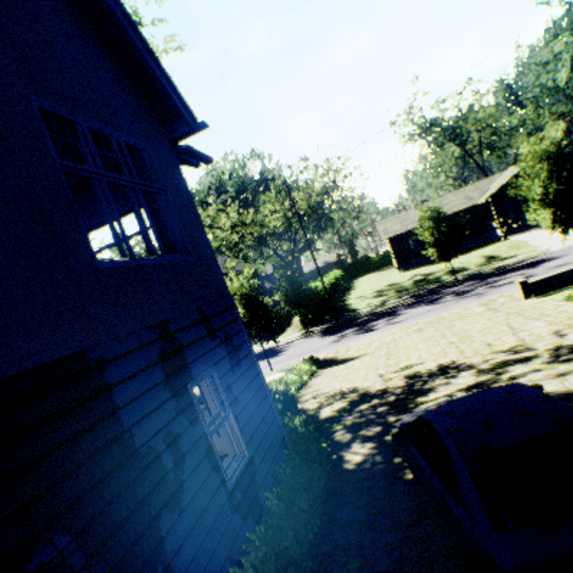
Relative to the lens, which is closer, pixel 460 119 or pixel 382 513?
pixel 382 513

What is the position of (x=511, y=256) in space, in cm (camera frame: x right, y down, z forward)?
(1789, -222, 3774)

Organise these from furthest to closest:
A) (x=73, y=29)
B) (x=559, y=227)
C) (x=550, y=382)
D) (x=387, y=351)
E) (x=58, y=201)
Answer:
(x=559, y=227), (x=387, y=351), (x=550, y=382), (x=73, y=29), (x=58, y=201)

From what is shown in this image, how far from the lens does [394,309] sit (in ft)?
111

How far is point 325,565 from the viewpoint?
6.18m

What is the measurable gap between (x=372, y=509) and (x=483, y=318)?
15.0 metres

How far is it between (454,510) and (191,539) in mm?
2853

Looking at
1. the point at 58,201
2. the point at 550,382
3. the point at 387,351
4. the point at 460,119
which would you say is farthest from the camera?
the point at 460,119

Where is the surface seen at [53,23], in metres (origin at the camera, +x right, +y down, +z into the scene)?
(-3.17, -3.53, 6.40)

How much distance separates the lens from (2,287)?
12.4 ft

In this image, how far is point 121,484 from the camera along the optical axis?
4153 mm

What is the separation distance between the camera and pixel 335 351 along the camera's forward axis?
26.2 m

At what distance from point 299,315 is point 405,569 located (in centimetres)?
3192

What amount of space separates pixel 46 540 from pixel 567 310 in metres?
15.8

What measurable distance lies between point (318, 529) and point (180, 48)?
63.6 feet

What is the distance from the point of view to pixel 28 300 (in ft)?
13.1

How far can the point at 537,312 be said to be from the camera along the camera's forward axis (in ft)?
54.7

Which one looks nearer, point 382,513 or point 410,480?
point 382,513

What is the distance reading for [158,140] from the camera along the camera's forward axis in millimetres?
8530

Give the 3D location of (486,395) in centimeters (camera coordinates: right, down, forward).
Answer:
(252, 141, 584)

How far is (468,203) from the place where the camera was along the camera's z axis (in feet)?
166

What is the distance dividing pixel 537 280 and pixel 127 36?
1987 cm
